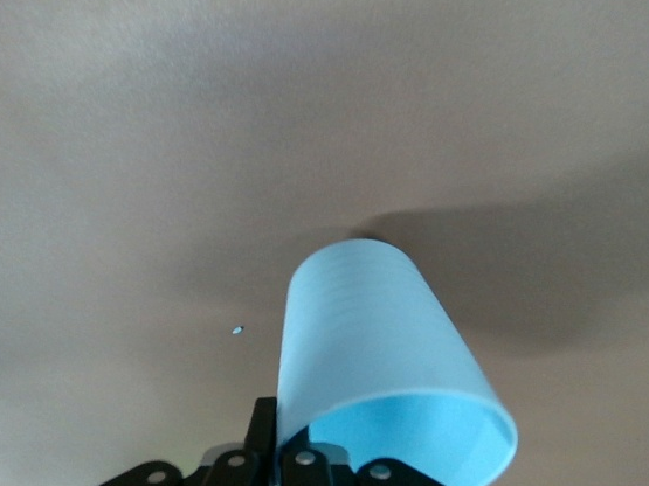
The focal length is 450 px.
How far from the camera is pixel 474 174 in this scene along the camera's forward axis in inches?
7.09

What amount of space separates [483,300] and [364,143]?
0.091 m

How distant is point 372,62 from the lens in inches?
6.61

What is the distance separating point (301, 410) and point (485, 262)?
0.377 ft

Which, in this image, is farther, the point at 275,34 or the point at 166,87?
the point at 166,87

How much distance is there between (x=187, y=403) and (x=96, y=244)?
12.8 cm

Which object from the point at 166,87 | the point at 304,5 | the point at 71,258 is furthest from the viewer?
the point at 71,258

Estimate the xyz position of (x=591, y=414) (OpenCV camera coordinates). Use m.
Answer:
(0.135, 0.087, 0.228)

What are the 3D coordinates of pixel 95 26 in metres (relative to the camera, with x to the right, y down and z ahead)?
(-0.094, -0.089, 0.184)

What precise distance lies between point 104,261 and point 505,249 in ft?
0.694

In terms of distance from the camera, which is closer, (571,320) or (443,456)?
(443,456)

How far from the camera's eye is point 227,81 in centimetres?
18.4

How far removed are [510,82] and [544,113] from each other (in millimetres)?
17

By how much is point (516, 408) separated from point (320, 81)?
192 mm

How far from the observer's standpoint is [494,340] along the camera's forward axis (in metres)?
0.219

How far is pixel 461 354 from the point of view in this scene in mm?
134

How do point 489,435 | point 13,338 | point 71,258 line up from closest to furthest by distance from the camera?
point 489,435 → point 71,258 → point 13,338

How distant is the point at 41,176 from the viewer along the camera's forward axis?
234 mm

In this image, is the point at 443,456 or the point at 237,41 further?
the point at 237,41

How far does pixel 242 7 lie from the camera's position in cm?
16.8

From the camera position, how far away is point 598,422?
0.230m

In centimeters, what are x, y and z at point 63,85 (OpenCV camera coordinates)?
(-11.8, -7.1, 20.2)

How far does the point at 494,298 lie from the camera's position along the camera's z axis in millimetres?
207
